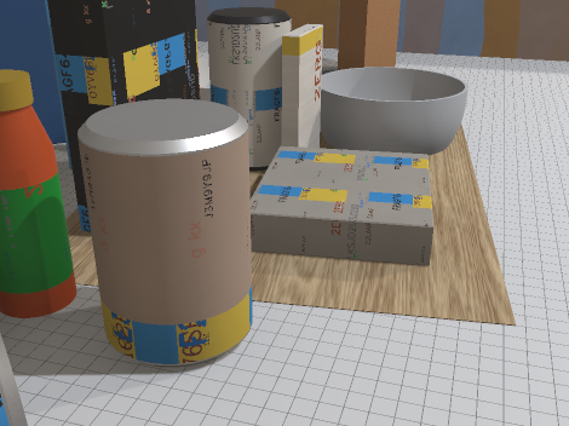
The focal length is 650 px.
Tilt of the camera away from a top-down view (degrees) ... 66
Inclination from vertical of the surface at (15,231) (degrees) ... 0
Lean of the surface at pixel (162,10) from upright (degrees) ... 0
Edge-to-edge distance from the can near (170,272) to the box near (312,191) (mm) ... 52
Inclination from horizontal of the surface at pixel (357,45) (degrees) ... 90
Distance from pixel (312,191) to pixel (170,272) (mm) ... 171
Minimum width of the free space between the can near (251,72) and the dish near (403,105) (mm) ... 38
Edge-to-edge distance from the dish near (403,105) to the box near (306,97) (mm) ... 14
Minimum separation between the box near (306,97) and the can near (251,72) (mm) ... 5
